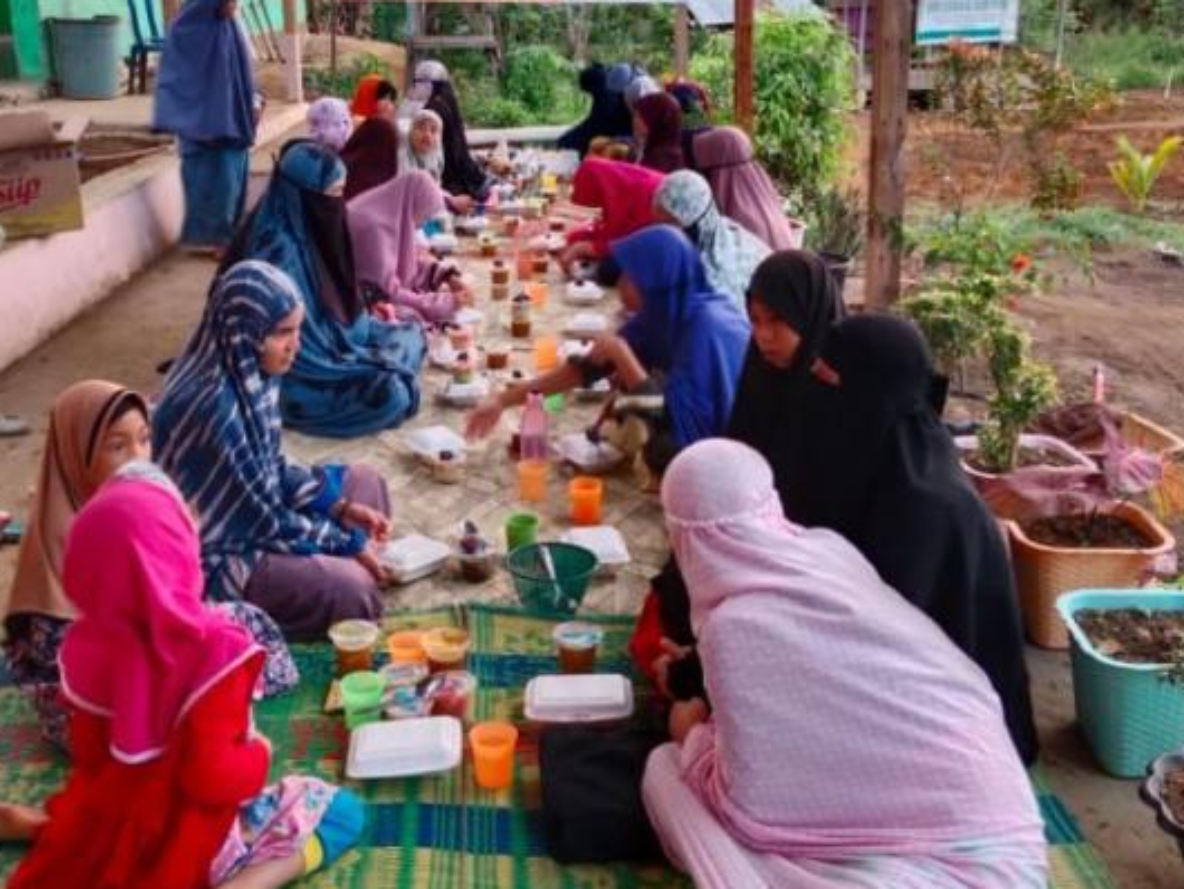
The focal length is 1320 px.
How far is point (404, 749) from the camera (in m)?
2.965
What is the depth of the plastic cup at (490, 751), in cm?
292.4
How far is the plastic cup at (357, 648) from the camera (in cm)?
330.1
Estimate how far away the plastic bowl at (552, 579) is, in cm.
365.0
